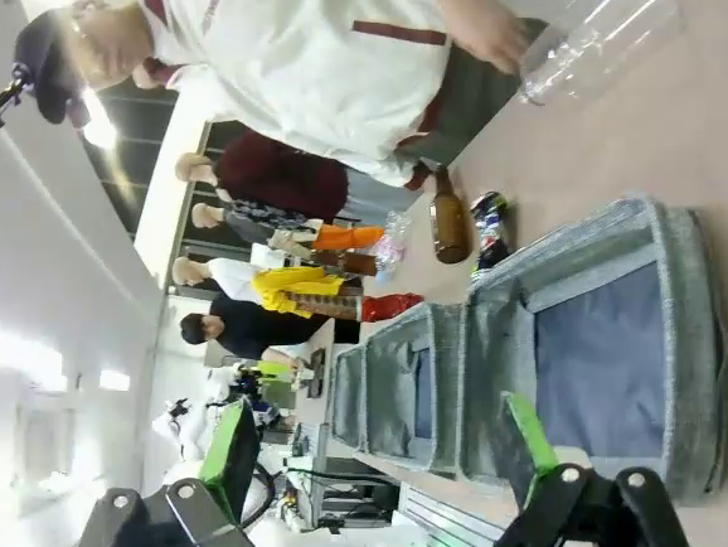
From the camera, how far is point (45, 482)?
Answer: 93.0 in
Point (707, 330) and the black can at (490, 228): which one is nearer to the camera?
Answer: point (707, 330)
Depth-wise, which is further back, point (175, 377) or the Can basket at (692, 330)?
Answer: point (175, 377)
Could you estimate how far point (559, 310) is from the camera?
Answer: 18.0 in
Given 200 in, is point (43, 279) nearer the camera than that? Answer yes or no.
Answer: yes
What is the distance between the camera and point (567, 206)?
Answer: 19.0 in
